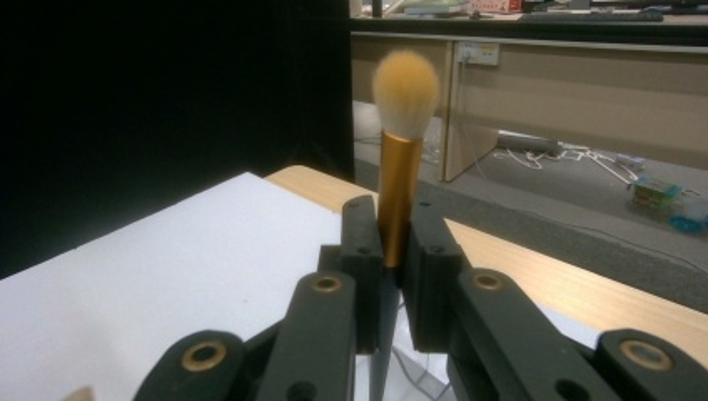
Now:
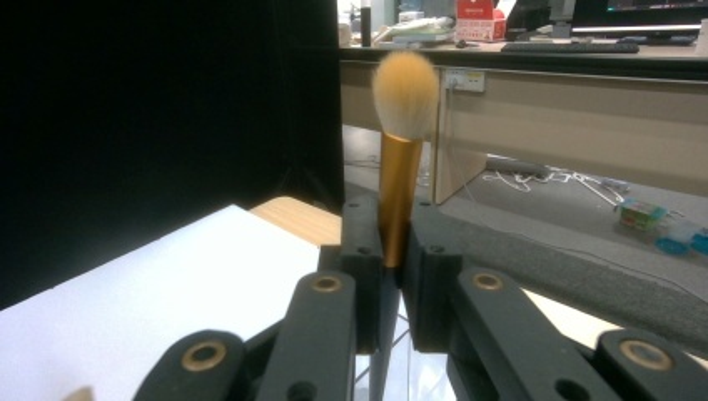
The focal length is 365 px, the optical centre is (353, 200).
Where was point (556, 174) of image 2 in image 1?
[569, 152]
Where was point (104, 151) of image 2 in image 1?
[117, 121]
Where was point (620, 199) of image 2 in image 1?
[634, 177]
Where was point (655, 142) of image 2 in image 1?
[675, 117]
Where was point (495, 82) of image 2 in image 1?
[509, 55]
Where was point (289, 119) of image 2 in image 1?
[299, 93]
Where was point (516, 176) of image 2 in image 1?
[528, 154]
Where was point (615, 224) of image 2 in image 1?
[628, 202]
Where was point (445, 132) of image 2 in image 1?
[456, 108]
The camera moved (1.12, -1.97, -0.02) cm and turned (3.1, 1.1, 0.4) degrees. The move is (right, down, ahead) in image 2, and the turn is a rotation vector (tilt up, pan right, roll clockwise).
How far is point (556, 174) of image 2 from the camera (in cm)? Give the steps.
In image 1: (569, 152)
Lens distortion: small
Without the rotation = (569, 152) rotated by (-3.1, -1.1, -0.4) degrees = (558, 171)
Disparity in y = 171 - 174 = -3 px, too small to triangulate
Estimated depth ≈ 208.1 cm
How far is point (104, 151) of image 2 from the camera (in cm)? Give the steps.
In image 1: (117, 121)
Lens distortion: small
Without the rotation = (117, 121) rotated by (-3.1, -1.1, -0.4) degrees = (109, 142)
Disparity in y = 142 - 151 = -9 px, too small to triangulate
Estimated depth ≈ 82.8 cm
